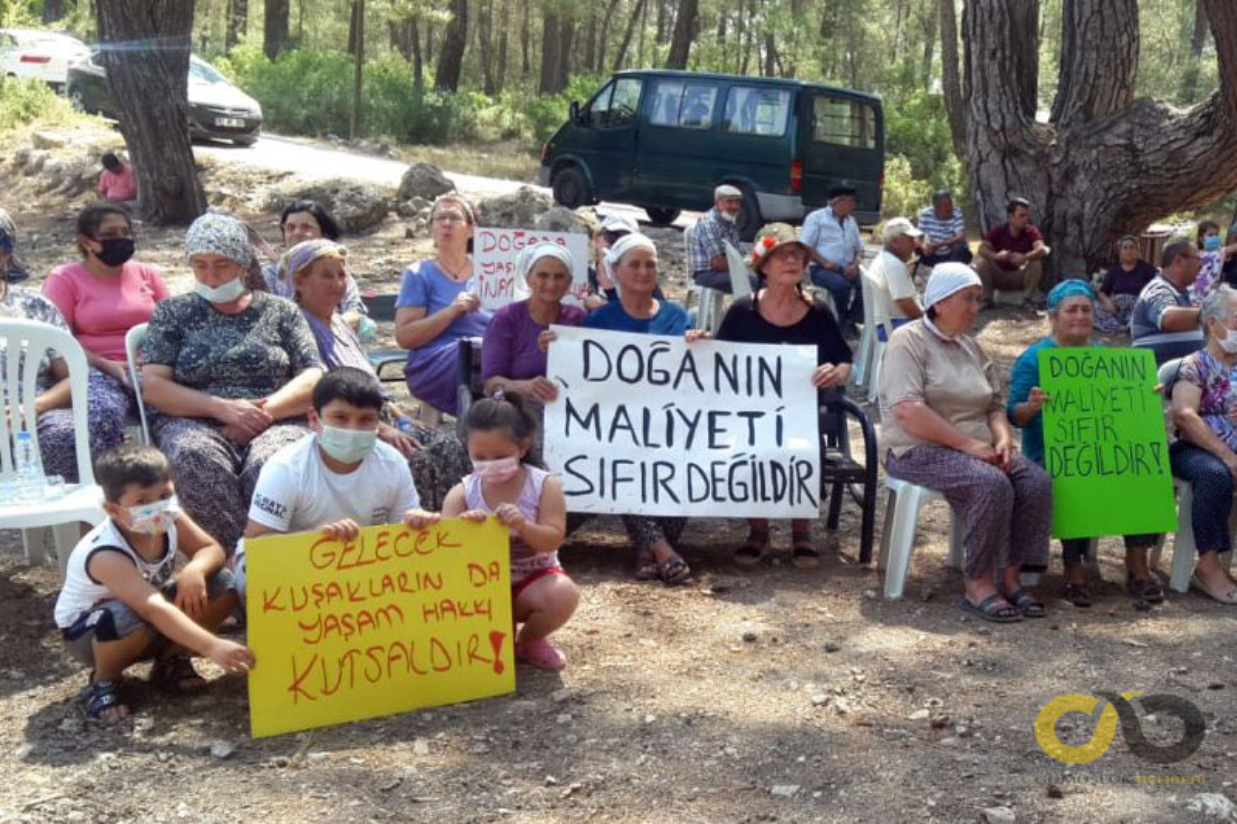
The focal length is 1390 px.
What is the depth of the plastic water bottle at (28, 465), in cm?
491.8
